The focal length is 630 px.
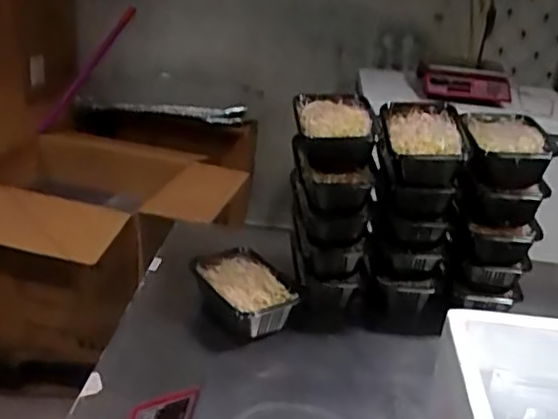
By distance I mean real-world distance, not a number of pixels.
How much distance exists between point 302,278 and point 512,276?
0.343 meters

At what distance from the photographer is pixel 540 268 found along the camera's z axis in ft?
4.214

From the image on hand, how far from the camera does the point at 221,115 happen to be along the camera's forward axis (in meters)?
2.495

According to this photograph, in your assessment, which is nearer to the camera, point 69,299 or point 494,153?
point 494,153

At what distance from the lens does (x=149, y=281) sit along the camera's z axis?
3.771ft

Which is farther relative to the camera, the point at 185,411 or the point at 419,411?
the point at 419,411

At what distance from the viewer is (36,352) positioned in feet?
6.442

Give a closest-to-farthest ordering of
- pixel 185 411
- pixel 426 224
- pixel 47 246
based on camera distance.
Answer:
pixel 185 411
pixel 426 224
pixel 47 246

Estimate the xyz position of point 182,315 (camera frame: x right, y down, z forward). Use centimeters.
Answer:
(-15.6, 17.2, 103.9)

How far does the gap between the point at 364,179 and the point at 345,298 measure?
0.222 meters

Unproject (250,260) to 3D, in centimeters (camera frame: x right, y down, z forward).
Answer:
(-4.7, 8.5, 107.0)

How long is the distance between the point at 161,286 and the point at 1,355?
1.160 meters

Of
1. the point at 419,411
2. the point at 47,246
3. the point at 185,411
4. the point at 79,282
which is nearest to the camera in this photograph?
the point at 185,411

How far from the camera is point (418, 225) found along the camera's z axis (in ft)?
3.322

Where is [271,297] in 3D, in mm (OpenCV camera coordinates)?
(-11, 136, 987)

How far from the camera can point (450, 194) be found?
0.965m

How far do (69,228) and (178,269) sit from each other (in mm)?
630

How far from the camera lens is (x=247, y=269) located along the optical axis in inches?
41.18

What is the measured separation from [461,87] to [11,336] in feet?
5.876

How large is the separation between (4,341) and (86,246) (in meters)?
0.656

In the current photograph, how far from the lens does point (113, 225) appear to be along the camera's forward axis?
1606mm

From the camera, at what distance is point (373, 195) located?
1.015 m

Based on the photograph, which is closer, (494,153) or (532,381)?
(532,381)
